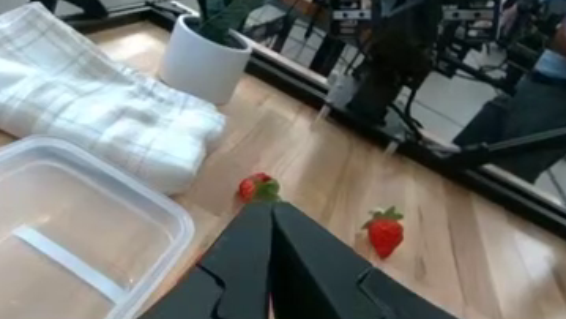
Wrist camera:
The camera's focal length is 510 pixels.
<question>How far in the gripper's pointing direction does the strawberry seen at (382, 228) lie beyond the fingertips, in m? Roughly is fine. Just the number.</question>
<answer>0.32</answer>
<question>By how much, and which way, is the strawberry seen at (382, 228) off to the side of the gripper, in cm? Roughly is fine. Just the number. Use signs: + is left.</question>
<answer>-13</answer>
